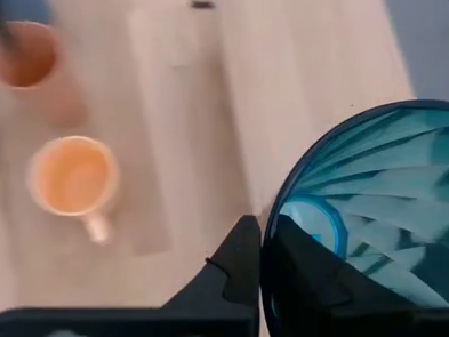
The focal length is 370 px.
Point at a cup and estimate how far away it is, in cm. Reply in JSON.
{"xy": [73, 175], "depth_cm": 45.3}
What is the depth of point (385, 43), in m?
0.40
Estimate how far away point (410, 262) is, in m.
0.13
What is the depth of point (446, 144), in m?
0.13
